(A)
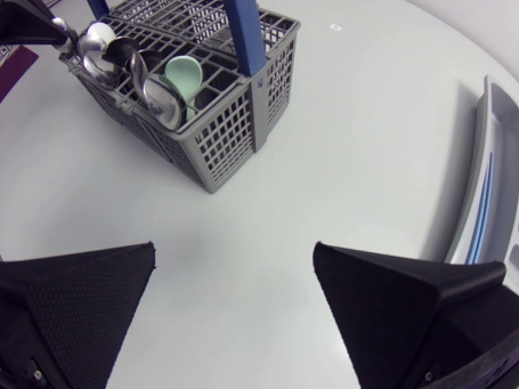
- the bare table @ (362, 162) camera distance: 27.1 cm
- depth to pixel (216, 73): 16.3 cm
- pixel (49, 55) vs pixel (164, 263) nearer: Pixel (164, 263)
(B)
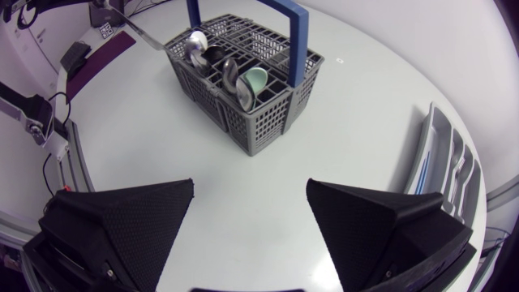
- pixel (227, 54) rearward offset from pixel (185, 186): 15.1 cm
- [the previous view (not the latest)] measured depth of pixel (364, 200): 25.7 cm
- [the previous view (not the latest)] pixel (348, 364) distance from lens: 20.3 cm
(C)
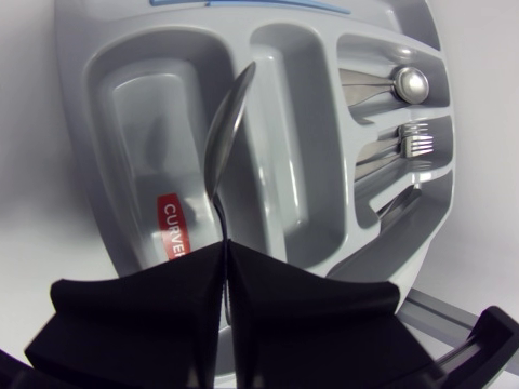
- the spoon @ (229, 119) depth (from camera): 8.5 cm
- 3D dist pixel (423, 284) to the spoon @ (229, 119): 57.3 cm
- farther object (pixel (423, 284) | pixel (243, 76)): Pixel (423, 284)
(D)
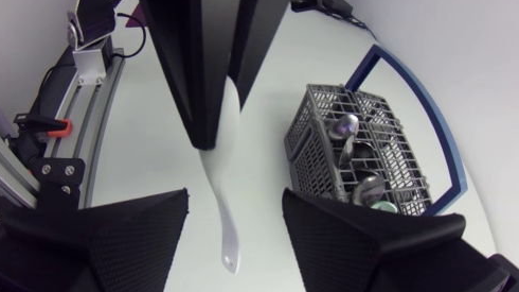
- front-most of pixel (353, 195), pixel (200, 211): Pixel (353, 195)
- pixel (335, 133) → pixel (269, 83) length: 27.1 cm
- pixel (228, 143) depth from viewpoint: 8.6 cm
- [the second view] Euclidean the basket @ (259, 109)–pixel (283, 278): 22.9 cm
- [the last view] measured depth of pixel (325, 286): 6.7 cm
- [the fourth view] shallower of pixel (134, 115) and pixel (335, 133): Pixel (335, 133)
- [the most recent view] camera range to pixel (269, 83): 49.5 cm
